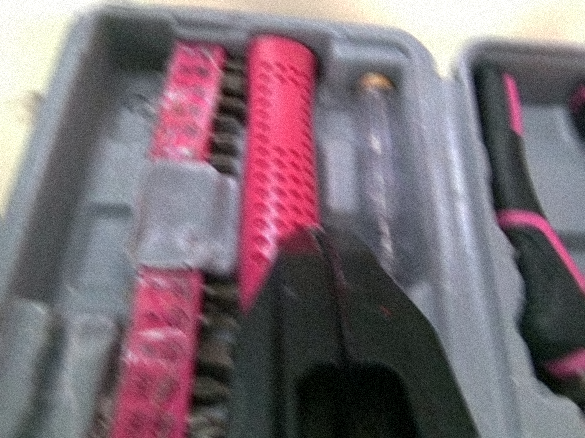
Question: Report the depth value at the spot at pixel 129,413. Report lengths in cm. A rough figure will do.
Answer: 9 cm

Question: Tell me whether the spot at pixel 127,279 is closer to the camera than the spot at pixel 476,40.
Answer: yes

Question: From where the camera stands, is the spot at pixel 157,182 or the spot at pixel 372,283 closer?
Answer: the spot at pixel 372,283

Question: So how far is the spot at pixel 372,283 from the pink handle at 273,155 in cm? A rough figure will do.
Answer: 6 cm

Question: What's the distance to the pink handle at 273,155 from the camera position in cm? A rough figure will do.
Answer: 12 cm

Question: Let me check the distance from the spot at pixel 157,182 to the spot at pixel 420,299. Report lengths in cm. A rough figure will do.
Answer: 8 cm

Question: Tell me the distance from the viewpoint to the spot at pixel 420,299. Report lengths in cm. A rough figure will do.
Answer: 11 cm

